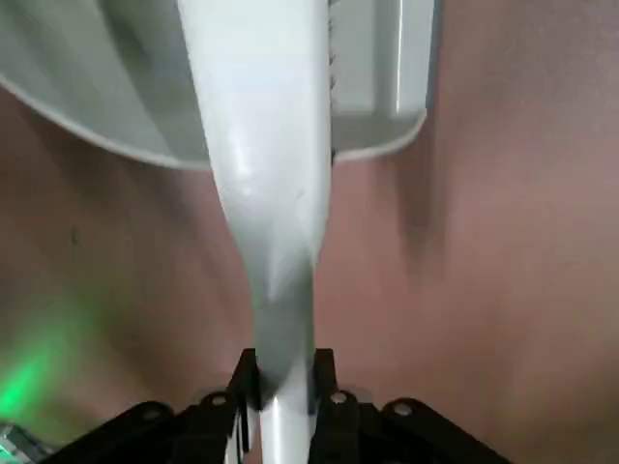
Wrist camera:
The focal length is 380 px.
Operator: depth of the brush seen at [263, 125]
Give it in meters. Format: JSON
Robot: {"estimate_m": 0.108}
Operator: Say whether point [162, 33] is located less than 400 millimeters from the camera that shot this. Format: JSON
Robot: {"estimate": true}
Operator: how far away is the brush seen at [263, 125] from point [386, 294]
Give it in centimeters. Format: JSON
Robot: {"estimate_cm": 19.7}
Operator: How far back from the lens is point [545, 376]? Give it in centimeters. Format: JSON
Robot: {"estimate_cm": 32.6}
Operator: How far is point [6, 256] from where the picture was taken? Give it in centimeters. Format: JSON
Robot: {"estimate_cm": 28.4}
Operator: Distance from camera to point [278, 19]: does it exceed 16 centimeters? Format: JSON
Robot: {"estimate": false}
